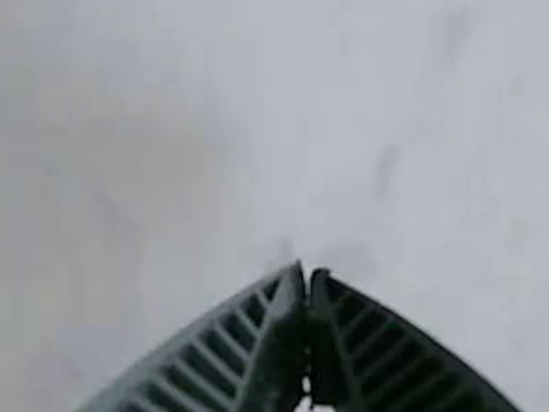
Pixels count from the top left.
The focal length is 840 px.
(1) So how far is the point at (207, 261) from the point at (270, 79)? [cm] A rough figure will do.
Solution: 4
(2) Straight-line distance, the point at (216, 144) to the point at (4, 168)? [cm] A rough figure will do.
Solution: 5
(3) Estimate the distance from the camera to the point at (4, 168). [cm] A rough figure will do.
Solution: 18
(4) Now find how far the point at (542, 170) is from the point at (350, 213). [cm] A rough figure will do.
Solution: 4
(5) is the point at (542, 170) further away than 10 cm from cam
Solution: Yes.
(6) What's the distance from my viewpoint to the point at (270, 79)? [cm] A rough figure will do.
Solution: 18
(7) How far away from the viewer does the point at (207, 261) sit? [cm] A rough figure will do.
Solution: 18
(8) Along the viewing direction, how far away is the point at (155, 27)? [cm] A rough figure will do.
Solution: 18
